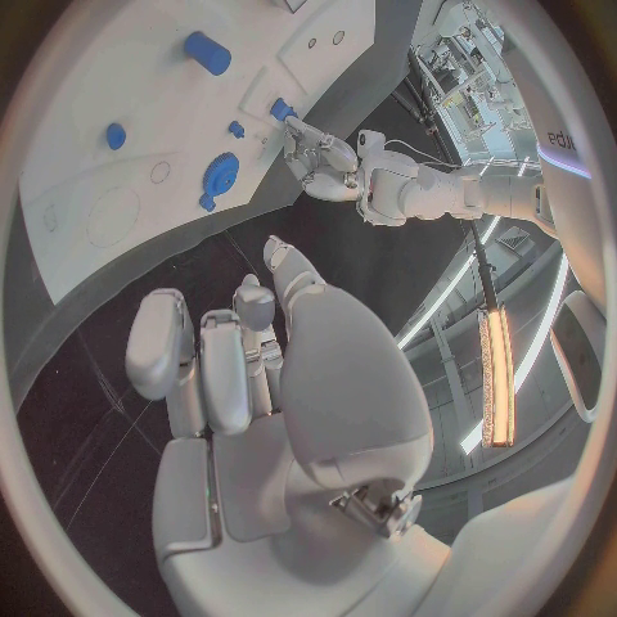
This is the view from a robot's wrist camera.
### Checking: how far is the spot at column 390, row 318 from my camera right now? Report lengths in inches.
It's about 47.7 inches away.

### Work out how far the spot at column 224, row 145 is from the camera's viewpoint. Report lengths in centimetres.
18.2 centimetres or so.

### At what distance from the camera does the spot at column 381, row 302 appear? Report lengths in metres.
Estimated at 1.175 metres.

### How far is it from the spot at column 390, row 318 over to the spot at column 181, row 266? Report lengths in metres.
Roughly 1.353 metres.

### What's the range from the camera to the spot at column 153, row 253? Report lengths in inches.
8.3 inches, roughly.

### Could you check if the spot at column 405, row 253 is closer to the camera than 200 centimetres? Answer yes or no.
Yes

